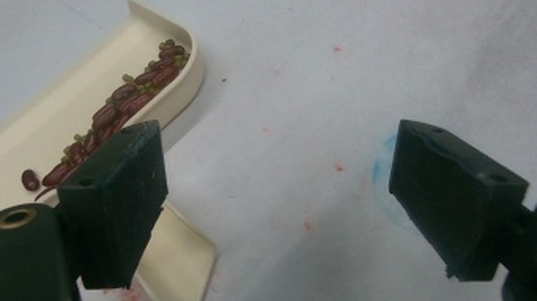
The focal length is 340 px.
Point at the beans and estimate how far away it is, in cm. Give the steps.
Position in the image: (123, 101)
Endpoints: (27, 188), (182, 47)
Apparent size = √((182 − 27)² + (188 − 47)²) = 210 px
Actual size ≈ 11.5 cm
Distance from the camera = focal length × actual size / apparent size = 340 × 11.5 / 210 = 18.6 cm
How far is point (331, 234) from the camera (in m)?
0.136
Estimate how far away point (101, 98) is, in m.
0.207
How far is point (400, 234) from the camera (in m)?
0.130
